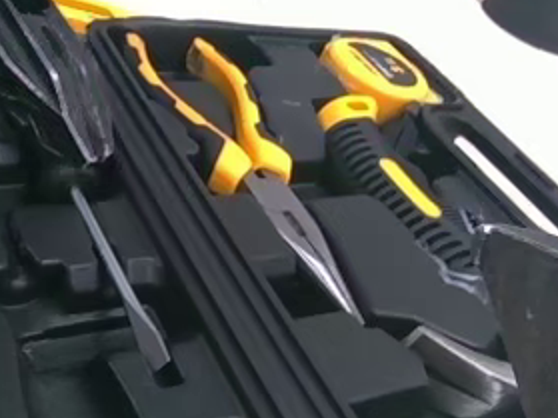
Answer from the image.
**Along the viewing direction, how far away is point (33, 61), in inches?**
9.8 in

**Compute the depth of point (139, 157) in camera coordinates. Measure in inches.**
11.0 in

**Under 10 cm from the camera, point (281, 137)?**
no

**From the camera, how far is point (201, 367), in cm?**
22.8 cm

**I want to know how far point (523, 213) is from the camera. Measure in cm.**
35.5 cm

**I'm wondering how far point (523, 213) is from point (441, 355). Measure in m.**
0.108 m

